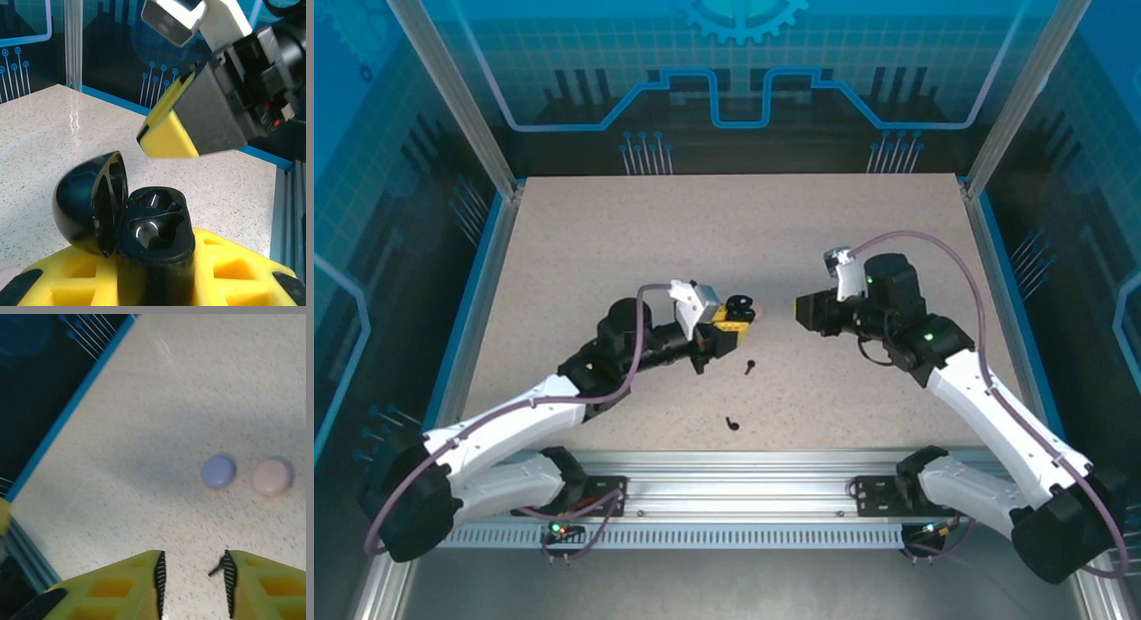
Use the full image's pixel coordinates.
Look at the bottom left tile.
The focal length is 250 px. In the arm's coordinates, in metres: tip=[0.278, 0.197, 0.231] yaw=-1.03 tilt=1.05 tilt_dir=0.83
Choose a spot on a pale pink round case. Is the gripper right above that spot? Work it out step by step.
Pale pink round case: pixel (272, 475)
Where the gripper would land: (288, 593)
Error right in the image ≈ 0.009 m, ignoring height (the point only appears left of the landing spot because of the viewpoint)
Error up in the image ≈ 0.130 m
Image right, in the arm's axes = (cos(yaw), sin(yaw)) = (cos(-1.03), sin(-1.03)) = (0.515, -0.857)
Image up, in the arm's axes = (-sin(yaw), cos(yaw)) = (0.857, 0.515)
Move = error right × image right + error up × image up = 0.009 × (0.515, -0.857) + 0.130 × (0.857, 0.515) = (0.116, 0.059) m
New position = tip + move = (0.278, 0.197) + (0.116, 0.059) = (0.394, 0.256) m
Distance to move = √(0.116² + 0.059²) = 0.130 m
Lined up (within 0.02 m)? 0.130 ≥ 0.02, so no
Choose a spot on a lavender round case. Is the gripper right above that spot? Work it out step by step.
Lavender round case: pixel (219, 471)
Where the gripper would land: (288, 593)
Error right in the image ≈ -0.060 m
Error up in the image ≈ 0.154 m
Image right, in the arm's axes = (cos(yaw), sin(yaw)) = (cos(-1.03), sin(-1.03)) = (0.515, -0.857)
Image up, in the arm's axes = (-sin(yaw), cos(yaw)) = (0.857, 0.515)
Move = error right × image right + error up × image up = -0.060 × (0.515, -0.857) + 0.154 × (0.857, 0.515) = (0.101, 0.131) m
New position = tip + move = (0.278, 0.197) + (0.101, 0.131) = (0.379, 0.328) m
Distance to move = √(0.101² + 0.131²) = 0.165 m
Lined up (within 0.02 m)? 0.165 ≥ 0.02, so no
